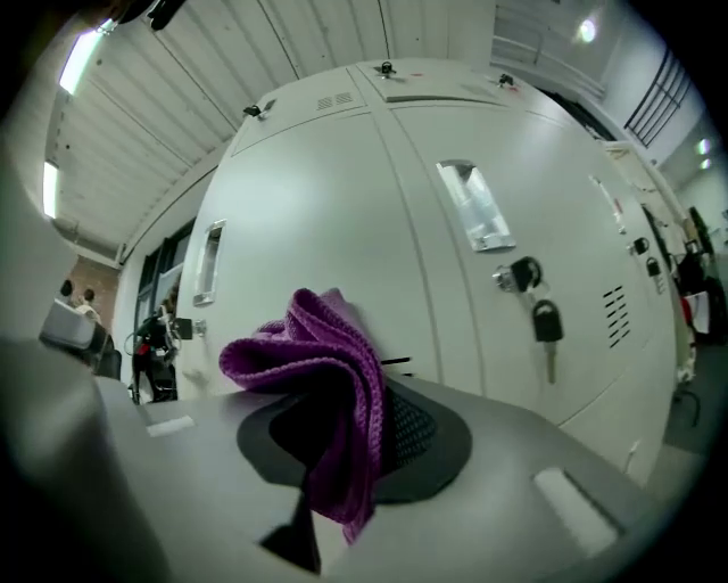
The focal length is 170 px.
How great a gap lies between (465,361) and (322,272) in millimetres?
127

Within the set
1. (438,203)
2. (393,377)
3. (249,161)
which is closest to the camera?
(393,377)

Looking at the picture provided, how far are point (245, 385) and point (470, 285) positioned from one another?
15.4 cm

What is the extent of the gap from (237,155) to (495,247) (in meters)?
0.413

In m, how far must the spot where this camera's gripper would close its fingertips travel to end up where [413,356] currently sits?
0.043

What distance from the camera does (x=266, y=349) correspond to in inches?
2.99

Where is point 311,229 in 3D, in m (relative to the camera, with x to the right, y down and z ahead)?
(-0.047, -0.054, 0.149)

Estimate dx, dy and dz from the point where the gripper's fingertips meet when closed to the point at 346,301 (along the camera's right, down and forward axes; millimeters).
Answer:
(-5, -43, 21)

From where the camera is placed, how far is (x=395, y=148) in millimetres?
162

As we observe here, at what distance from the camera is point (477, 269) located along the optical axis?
0.118m

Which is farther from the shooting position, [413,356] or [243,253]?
[243,253]

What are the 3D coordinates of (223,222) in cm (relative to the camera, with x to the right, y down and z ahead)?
(-17.8, -8.4, 17.7)

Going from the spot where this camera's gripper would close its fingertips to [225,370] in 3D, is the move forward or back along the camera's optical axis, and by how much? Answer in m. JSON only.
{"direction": "back", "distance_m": 0.039}

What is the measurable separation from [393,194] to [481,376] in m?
0.166

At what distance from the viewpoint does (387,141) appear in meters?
0.167

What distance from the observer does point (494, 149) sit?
0.144 meters

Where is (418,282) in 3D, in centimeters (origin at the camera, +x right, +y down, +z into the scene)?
(4.1, -0.4, 12.3)

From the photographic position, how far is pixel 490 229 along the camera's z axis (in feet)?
0.405

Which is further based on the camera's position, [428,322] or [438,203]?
[438,203]

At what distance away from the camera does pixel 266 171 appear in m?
0.189

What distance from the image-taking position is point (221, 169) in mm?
224

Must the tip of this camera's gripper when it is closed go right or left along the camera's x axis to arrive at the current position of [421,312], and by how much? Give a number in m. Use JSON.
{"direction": "right", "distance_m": 0.049}

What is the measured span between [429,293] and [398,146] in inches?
6.76

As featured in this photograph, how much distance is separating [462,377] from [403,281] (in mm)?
81

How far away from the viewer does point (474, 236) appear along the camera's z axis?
12.5cm

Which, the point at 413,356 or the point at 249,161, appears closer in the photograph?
the point at 413,356

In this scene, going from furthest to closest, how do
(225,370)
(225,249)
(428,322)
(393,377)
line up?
(225,249), (428,322), (393,377), (225,370)
